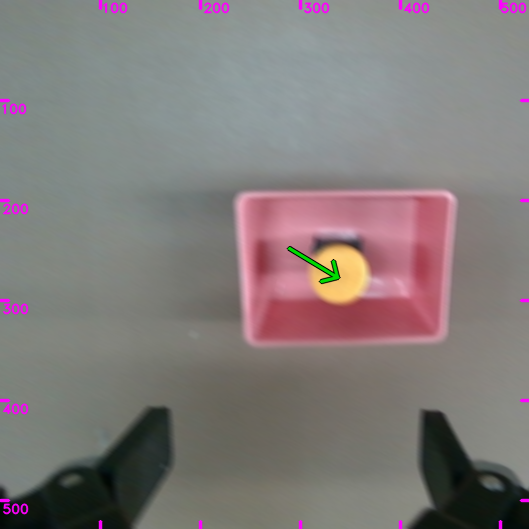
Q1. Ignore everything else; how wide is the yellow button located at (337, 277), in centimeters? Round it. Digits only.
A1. 4

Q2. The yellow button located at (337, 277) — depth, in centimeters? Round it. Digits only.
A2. 28

